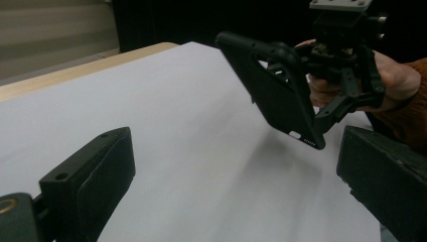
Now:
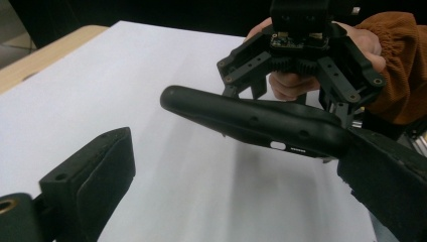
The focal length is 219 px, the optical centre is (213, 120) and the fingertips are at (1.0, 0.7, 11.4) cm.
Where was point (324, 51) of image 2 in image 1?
[349, 63]
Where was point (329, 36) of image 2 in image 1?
[358, 55]
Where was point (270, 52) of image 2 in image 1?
[309, 58]
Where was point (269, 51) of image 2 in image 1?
[308, 57]
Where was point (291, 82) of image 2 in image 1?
[321, 86]
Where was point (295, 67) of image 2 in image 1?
[325, 73]
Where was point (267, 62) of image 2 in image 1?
[304, 63]
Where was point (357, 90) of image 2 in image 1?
[362, 92]
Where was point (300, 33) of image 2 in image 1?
[335, 47]
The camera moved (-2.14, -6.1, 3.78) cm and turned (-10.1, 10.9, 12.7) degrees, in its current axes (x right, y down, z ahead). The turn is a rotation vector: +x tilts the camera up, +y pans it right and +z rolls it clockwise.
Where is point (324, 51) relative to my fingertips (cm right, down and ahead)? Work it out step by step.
In image 1: (349, 63)
Lens distortion: small
Corrected for the turn = (349, 63) rotated by (10.1, -10.9, -12.7) degrees = (285, 3)
Parallax in y = 3 - 51 = -48 px
Pixels from centre = 3 - 120 = -117 px
Depth = (focal length * move down - pixels from centre * move ahead) / parallax = (219 * (-6.1) - (-117) * 3.78) / (-48) = (-1335.9 - (-442.26)) / (-48) = -893.64 / (-48) = 18.6 cm
Right of the camera = (x - centre x) * depth / focal length = (324 - 213) * 18.6 / 219 = 9.4 cm
Down from the camera = (y - centre y) * depth / focal length = (51 - 120) * 18.6 / 219 = -5.9 cm
Offset = (right, down, depth) - fingertips = (9.4, -5.9, 18.6) - (1.0, 0.7, 11.4) = (8.4, -6.6, 7.2) cm
Between the fingers? no
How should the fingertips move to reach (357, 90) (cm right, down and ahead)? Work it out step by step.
In image 1: (362, 92)
Lens distortion: small
Corrected for the turn = (362, 92) rotated by (10.1, -10.9, -12.7) degrees = (300, 30)
Parallax in y = 30 - 90 = -60 px
Pixels from centre = 30 - 120 = -90 px
Depth = (focal length * move down - pixels from centre * move ahead) / parallax = (219 * (-6.1) - (-90) * 3.78) / (-60) = (-1335.9 - (-340.2)) / (-60) = -995.7 / (-60) = 16.6 cm
Right of the camera = (x - centre x) * depth / focal length = (357 - 213) * 16.6 / 219 = 10.9 cm
Down from the camera = (y - centre y) * depth / focal length = (90 - 120) * 16.6 / 219 = -2.3 cm
Offset = (right, down, depth) - fingertips = (10.9, -2.3, 16.6) - (1.0, 0.7, 11.4) = (9.9, -3.0, 5.2) cm
Between the fingers? no
